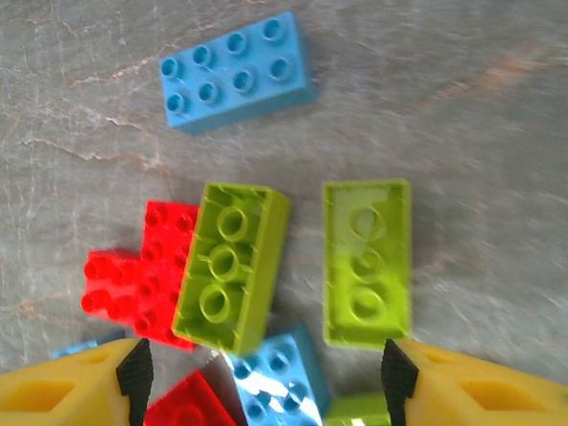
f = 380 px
After rotating the picture half a turn, is the light blue lego at (240,76) on the right or left of the green brick at (358,423)? right
A gripper sweeps horizontally across the image from the right edge to the left edge. Which does it pass first, the green brick at (358,423) or the lime green lego at (240,229)? the green brick
If pixel rows were numbered from the bottom of the photo upward, which of the red lego at (189,418) or the lime green lego at (240,229) would sit on a lower-numbered row? the red lego
If this photo were rotated 180 degrees, would the red lego at (189,418) end up left of centre? no
Is it false that the red lego at (189,418) sits right of the photo's centre? yes
